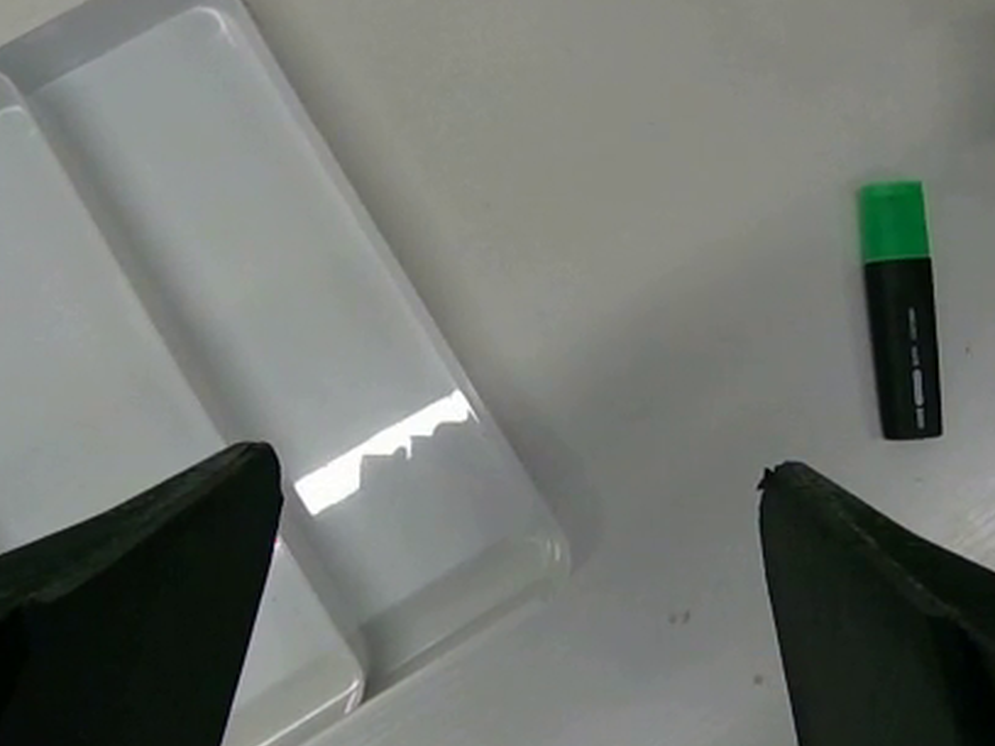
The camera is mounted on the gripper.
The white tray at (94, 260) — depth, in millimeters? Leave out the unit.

362

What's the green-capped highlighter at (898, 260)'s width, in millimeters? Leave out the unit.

26

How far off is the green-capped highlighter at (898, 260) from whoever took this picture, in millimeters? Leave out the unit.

384

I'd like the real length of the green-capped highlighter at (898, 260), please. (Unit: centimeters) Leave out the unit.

10.3

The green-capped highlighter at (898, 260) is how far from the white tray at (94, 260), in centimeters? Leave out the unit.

31.3

